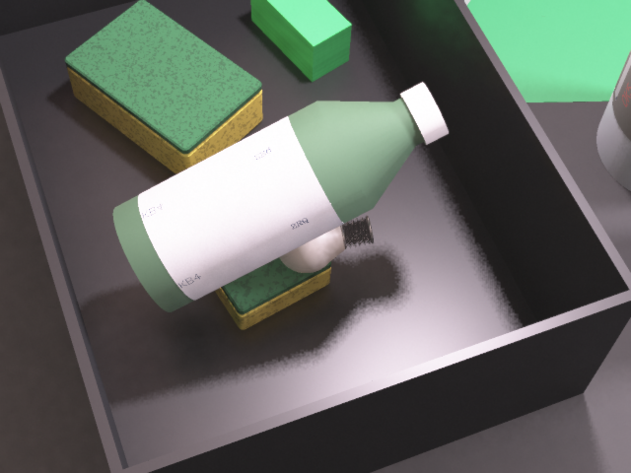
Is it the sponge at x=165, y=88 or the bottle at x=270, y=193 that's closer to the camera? The bottle
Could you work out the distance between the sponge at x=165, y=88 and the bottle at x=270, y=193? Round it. 17cm
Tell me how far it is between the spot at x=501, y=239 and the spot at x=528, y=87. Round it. 14cm
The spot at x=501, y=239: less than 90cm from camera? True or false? True
